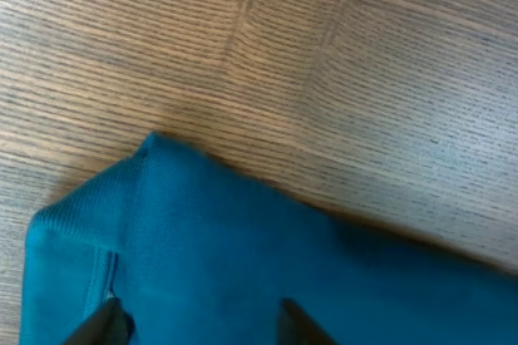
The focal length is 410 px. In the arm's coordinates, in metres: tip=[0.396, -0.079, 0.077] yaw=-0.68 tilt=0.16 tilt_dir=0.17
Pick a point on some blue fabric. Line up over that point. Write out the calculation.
Blue fabric: at (173, 233)
Going straight down, the gripper lands at: (184, 205)
Gap right in the image: about -0.005 m
Gap up in the image: about -0.012 m
Image right, in the arm's axes = (cos(yaw), sin(yaw)) = (cos(-0.68), sin(-0.68)) = (0.778, -0.629)
Image up, in the arm's axes = (-sin(yaw), cos(yaw)) = (0.629, 0.778)
Move = gap right * image right + gap up * image up = -0.005 * (0.778, -0.629) + (-0.012) * (0.629, 0.778) = (-0.011, -0.006) m
Goal = tip + move = (0.396, -0.079) + (-0.011, -0.006) = (0.385, -0.085) m
Length of the move = sqrt((-0.011)^2 + (-0.006)^2) = 0.013 m
Already lined up (within 0.02 m)? 0.013 < 0.02, so yes
